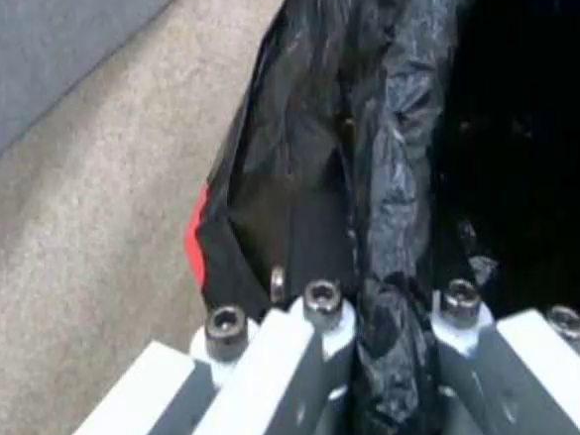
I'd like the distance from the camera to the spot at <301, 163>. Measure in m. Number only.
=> 0.128
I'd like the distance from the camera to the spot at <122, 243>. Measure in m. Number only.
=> 0.474
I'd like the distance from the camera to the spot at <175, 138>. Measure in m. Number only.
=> 0.519
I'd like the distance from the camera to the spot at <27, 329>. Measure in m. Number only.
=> 0.442
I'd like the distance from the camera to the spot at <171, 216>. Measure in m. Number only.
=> 0.486
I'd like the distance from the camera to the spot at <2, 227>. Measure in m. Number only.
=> 0.474
